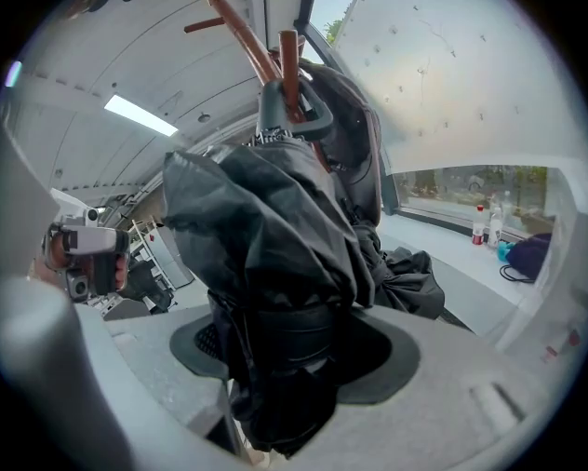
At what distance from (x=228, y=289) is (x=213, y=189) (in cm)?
5.4

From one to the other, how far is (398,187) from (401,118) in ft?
1.954

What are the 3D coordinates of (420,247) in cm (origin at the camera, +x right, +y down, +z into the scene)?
(74.1, 7.3, 66.9)

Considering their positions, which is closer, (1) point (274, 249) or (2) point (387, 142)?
(1) point (274, 249)

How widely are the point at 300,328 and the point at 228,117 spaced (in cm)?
352.5

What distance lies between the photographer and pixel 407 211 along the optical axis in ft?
3.243

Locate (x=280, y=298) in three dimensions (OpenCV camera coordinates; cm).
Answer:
(-0.7, 3.4, 7.3)

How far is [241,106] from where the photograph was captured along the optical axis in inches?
80.98

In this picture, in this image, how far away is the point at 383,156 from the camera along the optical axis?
38.93 inches

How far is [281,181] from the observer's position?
71mm

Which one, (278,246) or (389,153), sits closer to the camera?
(278,246)

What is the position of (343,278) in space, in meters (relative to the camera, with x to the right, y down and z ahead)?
(0.029, 0.025, 0.078)

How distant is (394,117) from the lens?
0.691m

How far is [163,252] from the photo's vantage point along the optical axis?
2.435 metres

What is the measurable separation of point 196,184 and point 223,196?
0.018m

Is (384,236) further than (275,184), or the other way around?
(384,236)

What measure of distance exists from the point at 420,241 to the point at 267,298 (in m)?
1.014

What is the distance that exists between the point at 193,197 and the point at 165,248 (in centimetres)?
362.9

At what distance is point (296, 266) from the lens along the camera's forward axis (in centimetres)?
6.7

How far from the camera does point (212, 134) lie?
2237 mm

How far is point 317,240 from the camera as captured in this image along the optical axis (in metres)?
0.073
